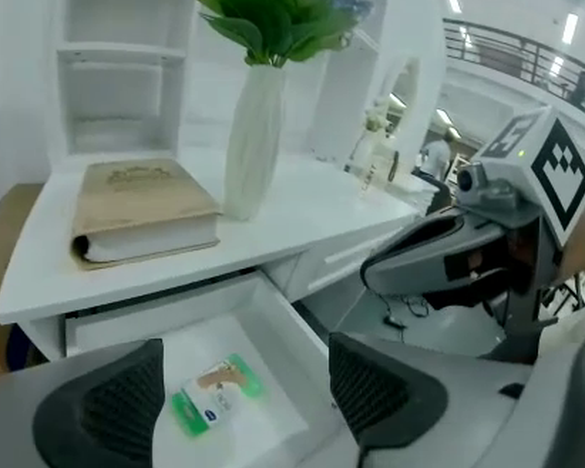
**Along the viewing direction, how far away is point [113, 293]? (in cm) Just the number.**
14.6

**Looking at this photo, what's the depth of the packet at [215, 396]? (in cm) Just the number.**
24.4

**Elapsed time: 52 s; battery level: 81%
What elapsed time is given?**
The elapsed time given is 52 s.

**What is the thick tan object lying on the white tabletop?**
A book

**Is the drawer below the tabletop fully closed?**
No, the drawer is pulled open.

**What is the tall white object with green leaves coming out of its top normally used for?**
It is normally used for holding flowers or plants.

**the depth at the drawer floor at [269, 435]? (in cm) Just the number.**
24.0

